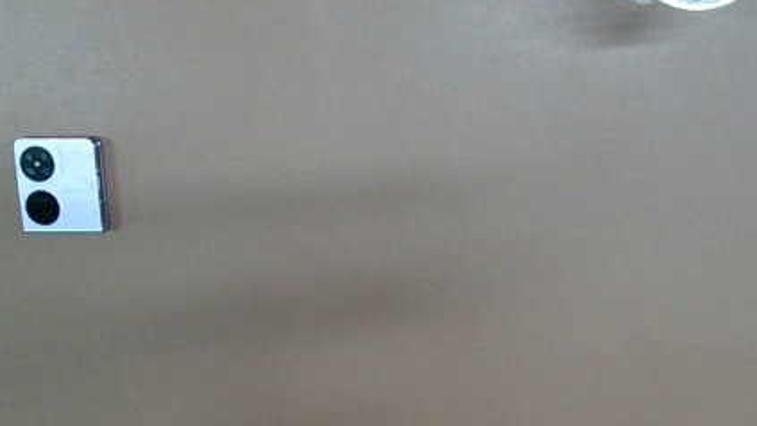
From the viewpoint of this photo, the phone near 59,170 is 0.608 m away.
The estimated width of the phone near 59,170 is 0.079 m.
